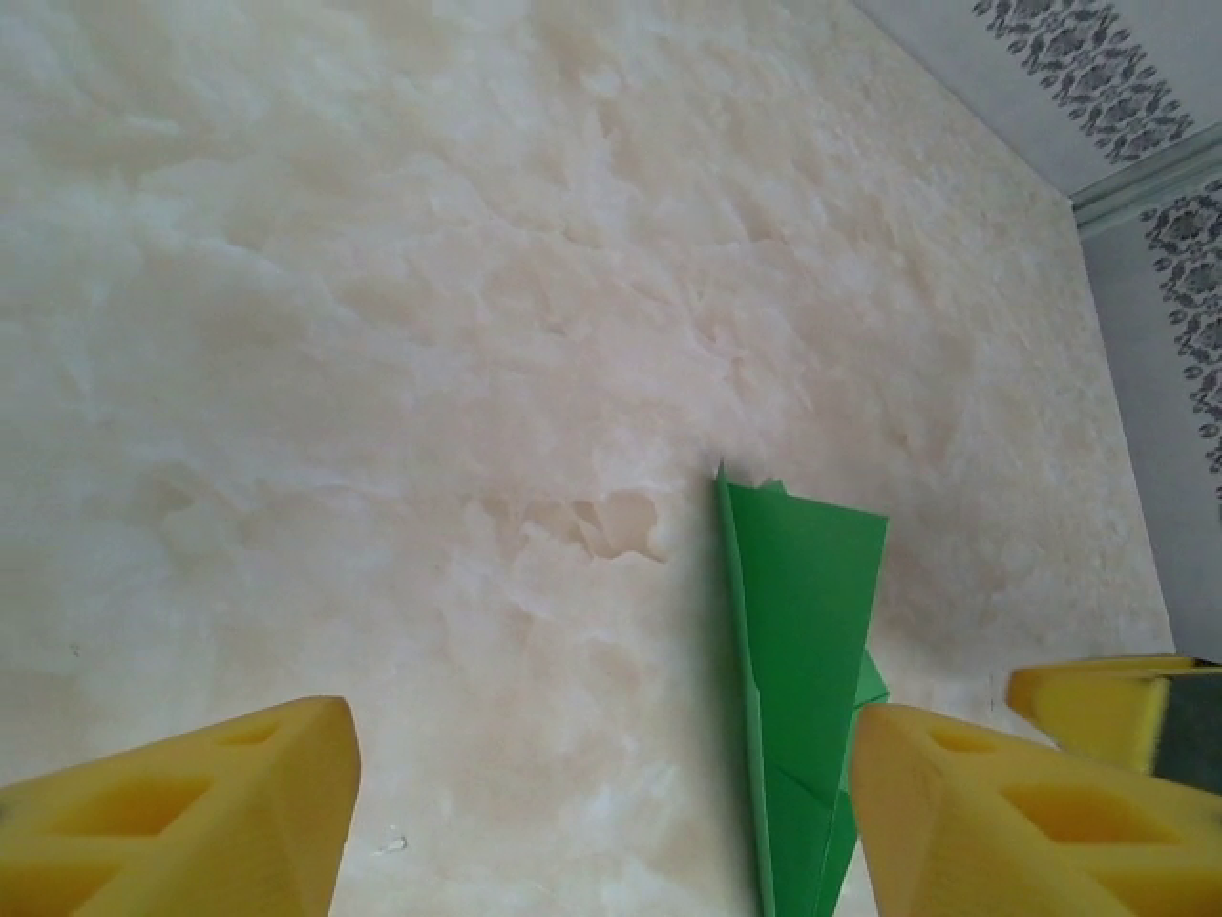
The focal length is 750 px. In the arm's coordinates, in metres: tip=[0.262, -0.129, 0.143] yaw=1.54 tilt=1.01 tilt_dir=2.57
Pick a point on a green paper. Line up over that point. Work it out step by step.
Green paper: pixel (804, 558)
Where the gripper would land: (273, 741)
Error right in the image ≈ 0.163 m
Error up in the image ≈ 0.064 m
Image right, in the arm's axes = (cos(yaw), sin(yaw)) = (cos(1.54), sin(1.54)) = (0.031, 1.000)
Image up, in the arm's axes = (-sin(yaw), cos(yaw)) = (-1.000, 0.031)
Move = error right × image right + error up × image up = 0.163 × (0.031, 1.000) + 0.064 × (-1.000, 0.031) = (-0.059, 0.165) m
New position = tip + move = (0.262, -0.129) + (-0.059, 0.165) = (0.203, 0.036) m
Length of the move = √((-0.059)² + 0.165²) = 0.175 m
Lined up to begin with (within 0.02 m)? 0.175 ≥ 0.02, so no
